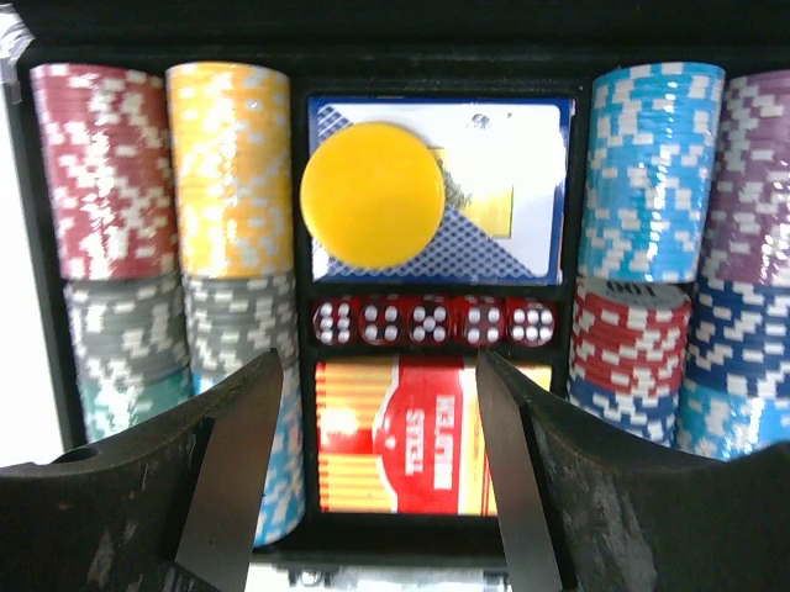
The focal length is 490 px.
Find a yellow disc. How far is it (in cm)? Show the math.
Position in the image: (372, 197)
Edge pixels: (372, 123), (372, 267)
Size in the image = 267 - 123 = 144 px
Real size ≈ 4.9 cm
Depth = focal length × real size / size in the image = 490 × 4.9 / 144 = 16.7 cm
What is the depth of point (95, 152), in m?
0.154
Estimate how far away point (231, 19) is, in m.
0.150
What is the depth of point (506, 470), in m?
0.112
